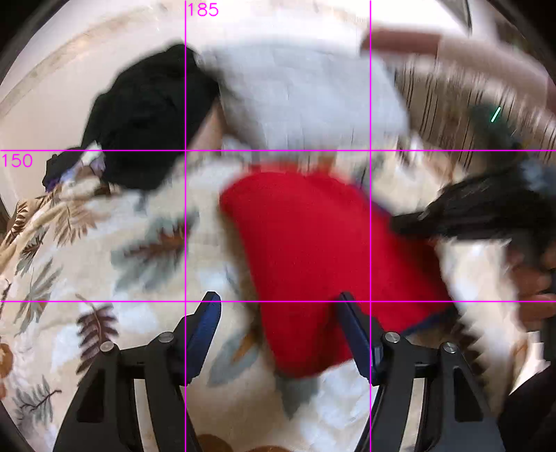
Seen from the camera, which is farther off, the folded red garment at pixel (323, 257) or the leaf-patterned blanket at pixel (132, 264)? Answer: the leaf-patterned blanket
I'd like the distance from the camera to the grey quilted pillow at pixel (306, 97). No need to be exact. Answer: 15 inches
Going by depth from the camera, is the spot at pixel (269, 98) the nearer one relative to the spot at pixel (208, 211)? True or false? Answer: false
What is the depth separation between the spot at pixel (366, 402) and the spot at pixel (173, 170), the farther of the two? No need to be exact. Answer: 11 inches
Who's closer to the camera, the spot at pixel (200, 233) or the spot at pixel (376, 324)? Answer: the spot at pixel (376, 324)
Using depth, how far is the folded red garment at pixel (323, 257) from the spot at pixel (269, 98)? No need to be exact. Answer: 15 inches
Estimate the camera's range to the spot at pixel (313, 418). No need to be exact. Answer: 5 inches
